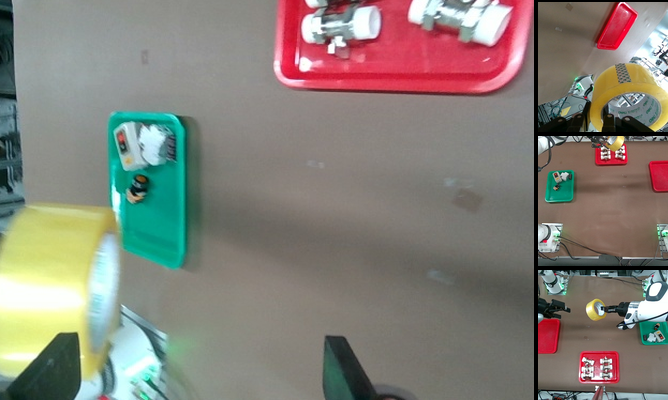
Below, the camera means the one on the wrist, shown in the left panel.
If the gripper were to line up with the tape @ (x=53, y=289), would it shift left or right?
Pretty sure it's left.
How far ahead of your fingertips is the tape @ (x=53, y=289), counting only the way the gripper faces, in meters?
Approximately 0.065 m.
